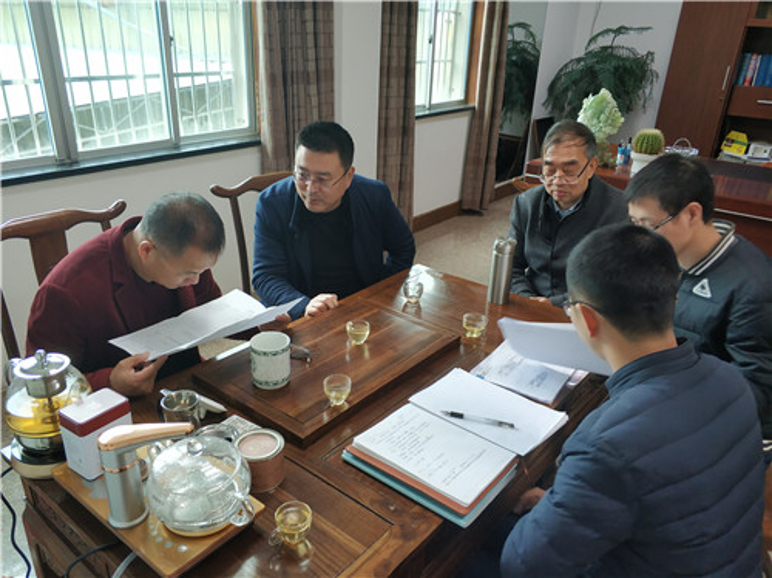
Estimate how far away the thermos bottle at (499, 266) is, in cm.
187.4
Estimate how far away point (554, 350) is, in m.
1.448
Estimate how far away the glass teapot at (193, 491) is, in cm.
95.0
